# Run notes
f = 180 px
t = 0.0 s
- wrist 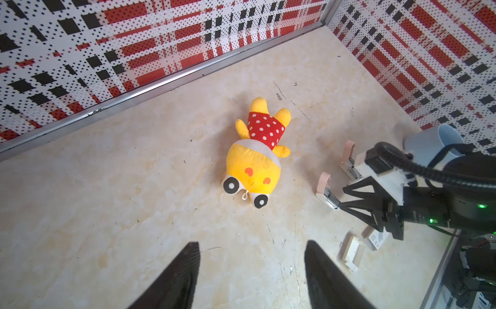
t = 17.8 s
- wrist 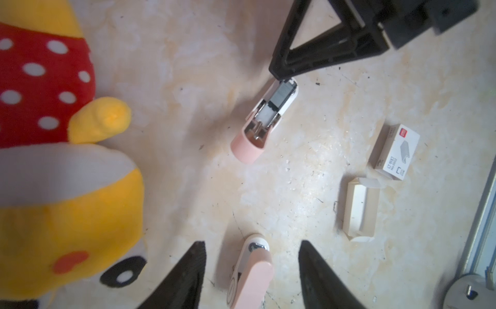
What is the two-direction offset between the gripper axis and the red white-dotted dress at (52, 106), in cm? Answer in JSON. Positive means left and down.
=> {"left_cm": 12.9, "down_cm": -6.2}
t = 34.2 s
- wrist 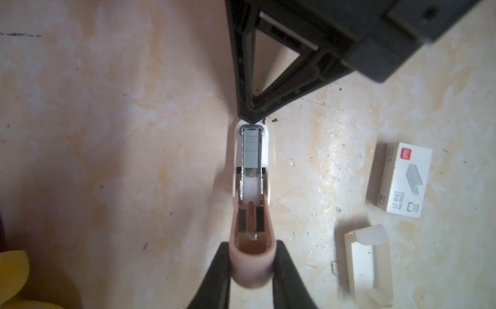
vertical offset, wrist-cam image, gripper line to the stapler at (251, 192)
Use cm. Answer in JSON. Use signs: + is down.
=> {"down_cm": -0.6}
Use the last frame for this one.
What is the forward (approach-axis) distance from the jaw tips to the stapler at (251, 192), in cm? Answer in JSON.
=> {"answer_cm": 4.1}
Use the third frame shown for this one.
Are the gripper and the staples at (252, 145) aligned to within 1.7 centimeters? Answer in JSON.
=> {"answer": false}
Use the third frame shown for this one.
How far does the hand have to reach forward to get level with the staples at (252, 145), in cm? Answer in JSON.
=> {"answer_cm": 5.8}
